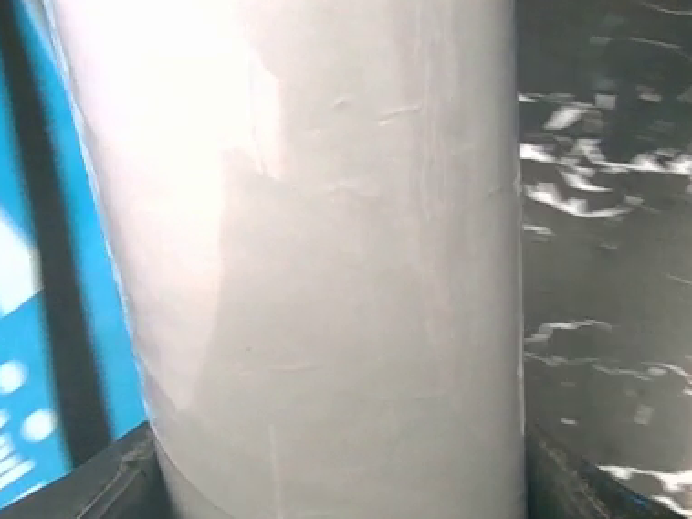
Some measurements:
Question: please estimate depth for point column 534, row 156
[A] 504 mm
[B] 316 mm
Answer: [B]

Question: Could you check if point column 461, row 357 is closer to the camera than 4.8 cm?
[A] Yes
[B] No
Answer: [B]

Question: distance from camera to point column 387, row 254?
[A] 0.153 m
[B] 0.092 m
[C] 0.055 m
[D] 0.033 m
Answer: [B]

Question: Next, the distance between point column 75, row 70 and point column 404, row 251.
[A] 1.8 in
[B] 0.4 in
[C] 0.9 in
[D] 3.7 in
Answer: [A]

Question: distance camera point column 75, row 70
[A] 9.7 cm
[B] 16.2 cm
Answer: [A]

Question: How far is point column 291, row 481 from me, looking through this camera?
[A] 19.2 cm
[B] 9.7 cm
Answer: [B]

